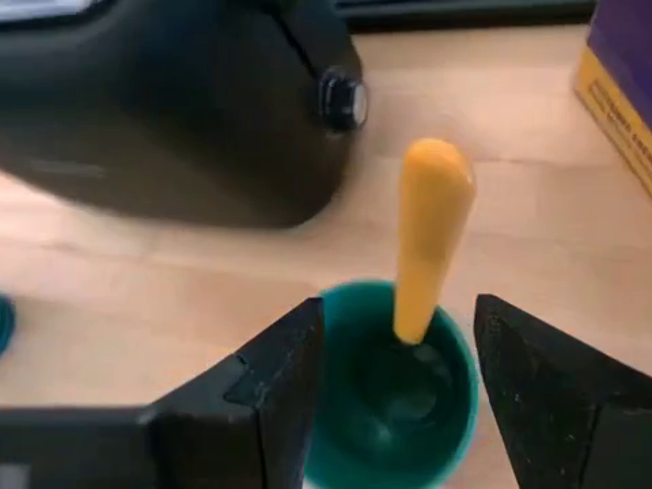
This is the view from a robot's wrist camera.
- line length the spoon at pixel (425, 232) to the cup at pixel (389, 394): 13.0 cm
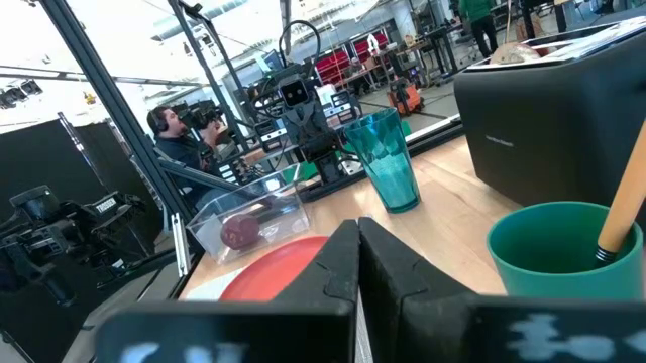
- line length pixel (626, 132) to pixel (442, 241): 21.6 cm
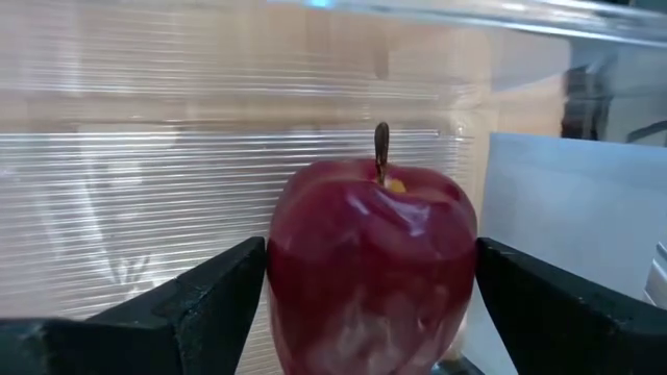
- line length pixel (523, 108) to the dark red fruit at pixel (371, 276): 15.0 cm
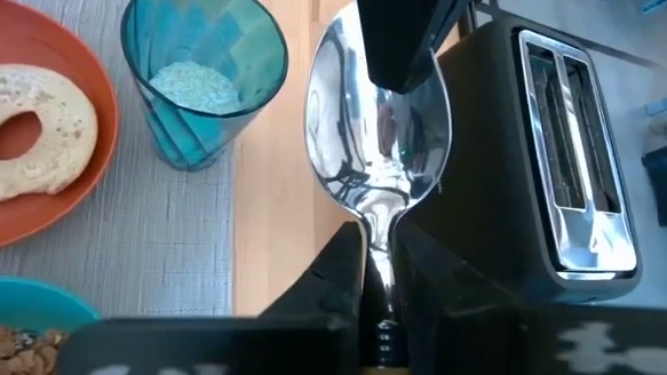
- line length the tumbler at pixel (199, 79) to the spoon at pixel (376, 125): 20.8 cm
